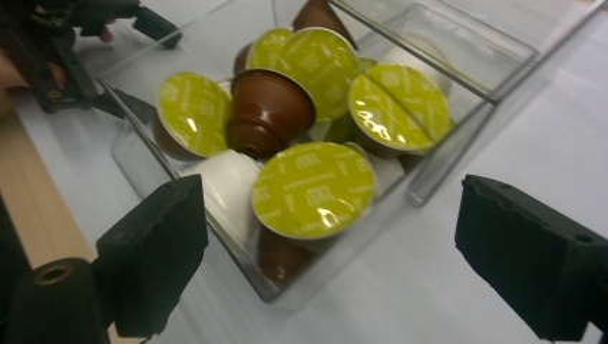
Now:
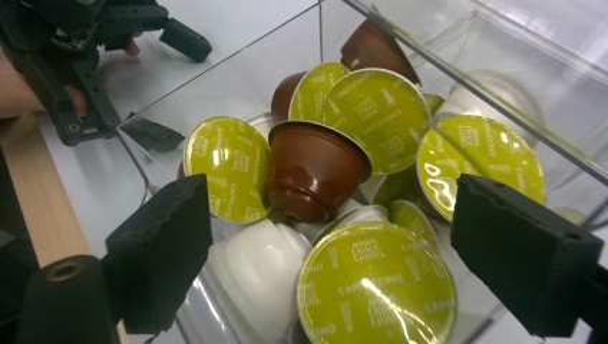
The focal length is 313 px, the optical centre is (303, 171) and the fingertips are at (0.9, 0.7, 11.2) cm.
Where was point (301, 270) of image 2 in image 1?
[256, 179]
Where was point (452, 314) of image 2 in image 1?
[371, 194]
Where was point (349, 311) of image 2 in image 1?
[292, 199]
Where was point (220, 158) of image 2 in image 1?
[188, 104]
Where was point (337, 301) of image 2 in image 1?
[283, 194]
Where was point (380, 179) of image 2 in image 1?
[326, 125]
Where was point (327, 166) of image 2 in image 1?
[277, 103]
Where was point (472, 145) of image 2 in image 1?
[392, 85]
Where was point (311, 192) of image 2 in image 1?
[265, 123]
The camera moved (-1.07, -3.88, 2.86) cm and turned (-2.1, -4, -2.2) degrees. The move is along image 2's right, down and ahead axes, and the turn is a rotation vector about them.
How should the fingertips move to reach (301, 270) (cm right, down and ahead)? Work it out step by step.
Same point in image 1: (256, 179)
Lens distortion: small
Corrected for the turn = (256, 179) rotated by (2.1, 4, 2.2) degrees = (278, 166)
Disparity in y = 166 − 270 = -104 px
Pixels from centre = 166 − 171 = -5 px
Depth = (focal length × move down − pixels from centre × move ahead) / disparity = (313 × (-3.88) − (-5) × 2.86) / (-104) = (-1214.44 − (-14.3)) / (-104) = -1200.14 / (-104) = 11.5 cm
Right of the camera = (x − centre x) × depth / focal length = (301 − 303) × 11.5 / 313 = -0.1 cm
Down from the camera = (y − centre y) × depth / focal length = (270 − 171) × 11.5 / 313 = 3.6 cm
From the fingertips = (right, down, depth) − fingertips = (-0.1, 3.6, 11.5) − (0.9, 0.7, 11.2) = (-1.0, 2.9, 0.3) cm
If I closed now, would that point be between the fingertips? no
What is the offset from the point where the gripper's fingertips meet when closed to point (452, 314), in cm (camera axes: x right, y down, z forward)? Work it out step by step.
Same point in image 1: (371, 194)
Lens distortion: small
Corrected for the turn = (371, 194) rotated by (2.1, 4, 2.2) degrees = (393, 186)
Disparity in y = 186 − 314 = -128 px
Pixels from centre = 186 − 171 = 15 px
Depth = (focal length × move down − pixels from centre × move ahead) / disparity = (313 × (-3.88) − 15 × 2.86) / (-128) = (-1214.44 − 42.9) / (-128) = -1257.34 / (-128) = 9.8 cm
Right of the camera = (x − centre x) × depth / focal length = (452 − 303) × 9.8 / 313 = 4.7 cm
Down from the camera = (y − centre y) × depth / focal length = (314 − 171) × 9.8 / 313 = 4.5 cm
From the fingertips = (right, down, depth) − fingertips = (4.7, 4.5, 9.8) − (0.9, 0.7, 11.2) = (3.8, 3.8, -1.4) cm
If I closed now, would that point be between the fingertips? no
